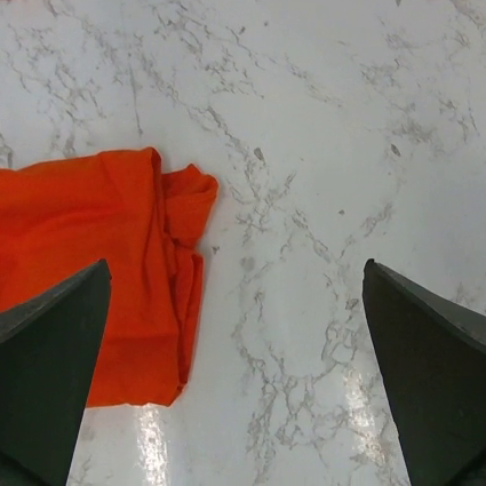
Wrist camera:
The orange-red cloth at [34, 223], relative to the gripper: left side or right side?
Left.
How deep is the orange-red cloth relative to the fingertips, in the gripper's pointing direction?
16.7 cm.
